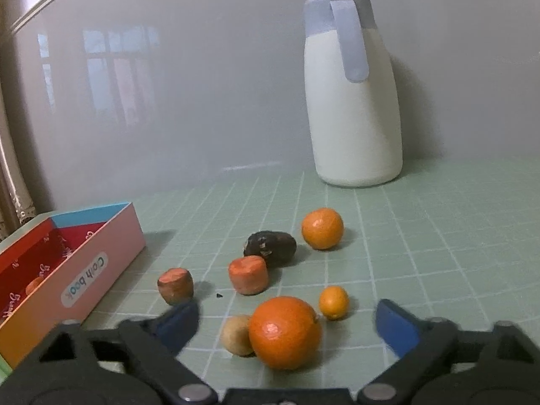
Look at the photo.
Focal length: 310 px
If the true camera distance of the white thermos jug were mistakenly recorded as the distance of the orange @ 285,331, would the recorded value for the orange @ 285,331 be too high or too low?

too high

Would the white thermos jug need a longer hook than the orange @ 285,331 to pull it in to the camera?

yes

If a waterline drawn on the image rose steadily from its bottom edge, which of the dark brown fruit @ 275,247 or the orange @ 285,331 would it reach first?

the orange

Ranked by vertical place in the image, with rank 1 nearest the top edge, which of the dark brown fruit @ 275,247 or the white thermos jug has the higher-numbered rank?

the dark brown fruit

